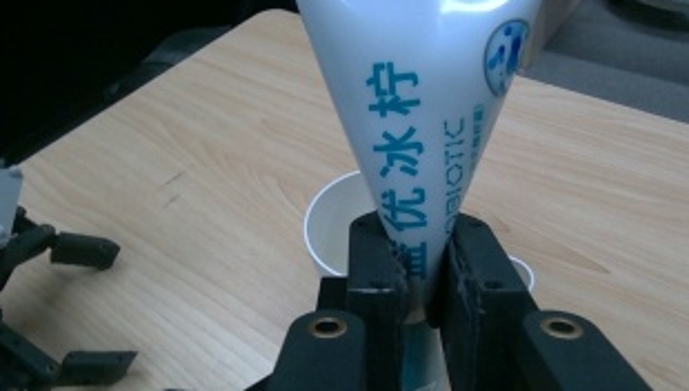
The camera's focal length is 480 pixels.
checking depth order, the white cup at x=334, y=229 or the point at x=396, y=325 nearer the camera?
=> The point at x=396, y=325
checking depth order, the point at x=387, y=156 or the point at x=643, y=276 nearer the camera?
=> The point at x=387, y=156
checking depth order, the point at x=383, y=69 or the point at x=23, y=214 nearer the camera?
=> The point at x=383, y=69
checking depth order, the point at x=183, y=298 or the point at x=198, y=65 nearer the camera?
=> The point at x=183, y=298
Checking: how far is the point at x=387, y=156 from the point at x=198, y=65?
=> 529 mm
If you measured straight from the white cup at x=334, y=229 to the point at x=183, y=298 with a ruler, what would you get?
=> 137 mm
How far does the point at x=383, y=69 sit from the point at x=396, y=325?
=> 39 mm
